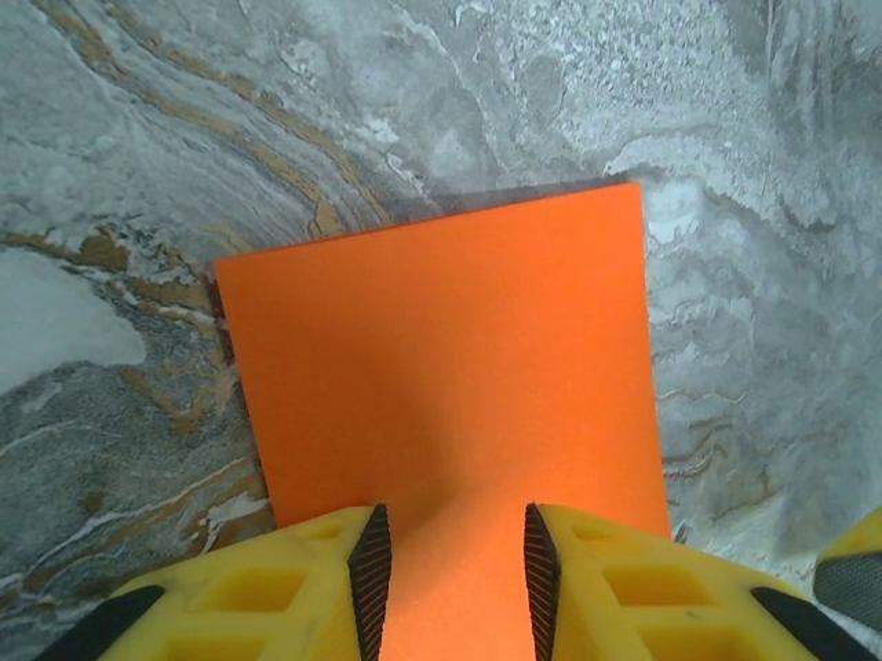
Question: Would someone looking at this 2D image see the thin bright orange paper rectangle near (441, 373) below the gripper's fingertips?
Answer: no

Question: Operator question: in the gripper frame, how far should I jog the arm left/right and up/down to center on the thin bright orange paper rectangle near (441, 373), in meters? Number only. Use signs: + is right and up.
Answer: [-0.003, 0.022]

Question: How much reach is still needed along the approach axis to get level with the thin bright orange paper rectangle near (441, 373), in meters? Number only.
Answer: 0.018

